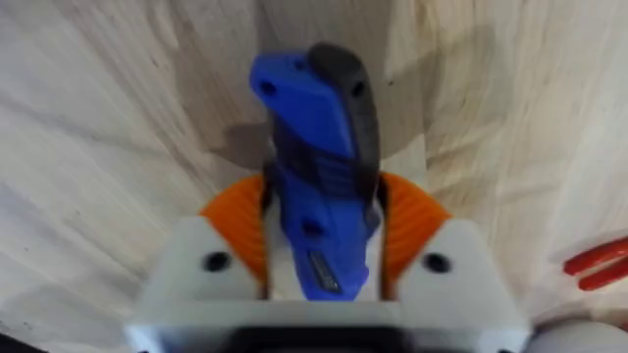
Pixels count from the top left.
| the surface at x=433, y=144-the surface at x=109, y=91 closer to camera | The surface at x=109, y=91. |
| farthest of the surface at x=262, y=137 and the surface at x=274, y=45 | The surface at x=262, y=137. |
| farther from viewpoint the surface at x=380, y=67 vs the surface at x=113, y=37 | The surface at x=380, y=67. |
